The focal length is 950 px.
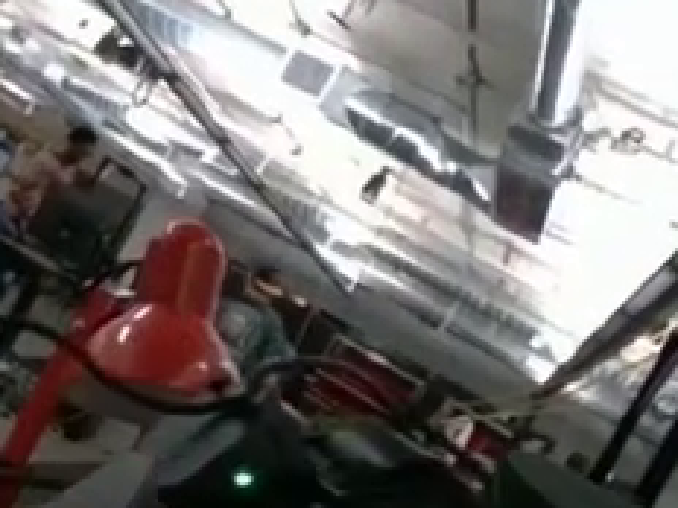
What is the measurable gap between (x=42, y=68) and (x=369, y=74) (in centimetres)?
187.4

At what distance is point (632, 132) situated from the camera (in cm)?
413.0

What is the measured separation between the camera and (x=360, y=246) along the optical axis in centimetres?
555.5

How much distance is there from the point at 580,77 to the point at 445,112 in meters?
1.24

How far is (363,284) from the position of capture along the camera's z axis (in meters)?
5.55

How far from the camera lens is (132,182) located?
544.8 centimetres

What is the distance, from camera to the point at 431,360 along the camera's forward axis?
5533 mm

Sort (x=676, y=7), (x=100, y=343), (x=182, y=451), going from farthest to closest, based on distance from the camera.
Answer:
(x=676, y=7) > (x=100, y=343) > (x=182, y=451)

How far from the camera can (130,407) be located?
1.963ft

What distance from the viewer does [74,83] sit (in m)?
5.43

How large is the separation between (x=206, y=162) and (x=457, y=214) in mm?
1481

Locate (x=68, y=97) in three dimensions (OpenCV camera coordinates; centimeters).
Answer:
(-156.9, -90.0, 544.5)

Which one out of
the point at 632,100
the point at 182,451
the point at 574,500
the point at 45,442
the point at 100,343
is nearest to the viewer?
the point at 574,500

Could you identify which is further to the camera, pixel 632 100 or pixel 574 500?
pixel 632 100

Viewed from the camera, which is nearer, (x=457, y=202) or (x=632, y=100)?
(x=632, y=100)

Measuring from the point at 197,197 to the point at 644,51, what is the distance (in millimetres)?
2790

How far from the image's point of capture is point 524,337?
545.5 centimetres

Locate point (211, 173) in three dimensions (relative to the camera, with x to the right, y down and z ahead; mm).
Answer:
(-756, -465, 5579)

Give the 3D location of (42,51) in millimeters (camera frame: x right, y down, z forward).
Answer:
(-1705, -1160, 5399)

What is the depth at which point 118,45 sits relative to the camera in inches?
214.94

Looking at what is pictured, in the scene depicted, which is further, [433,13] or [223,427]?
[433,13]

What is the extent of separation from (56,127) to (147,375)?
513.1 cm

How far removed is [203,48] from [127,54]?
451 millimetres
